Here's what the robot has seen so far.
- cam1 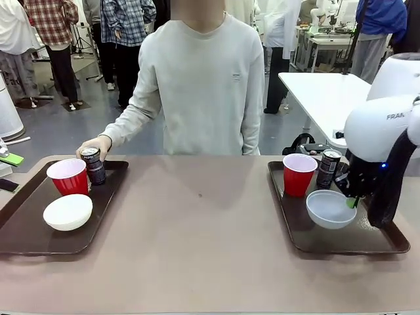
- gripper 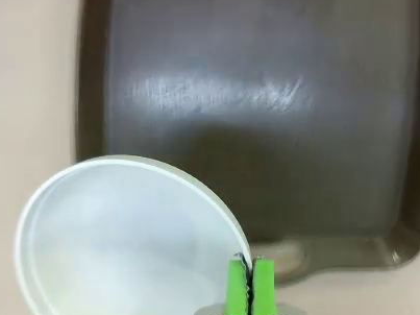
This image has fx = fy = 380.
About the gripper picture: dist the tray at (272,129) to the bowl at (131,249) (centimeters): 16.1
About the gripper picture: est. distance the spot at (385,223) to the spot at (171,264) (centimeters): 21.2
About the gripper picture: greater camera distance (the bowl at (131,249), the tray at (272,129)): tray
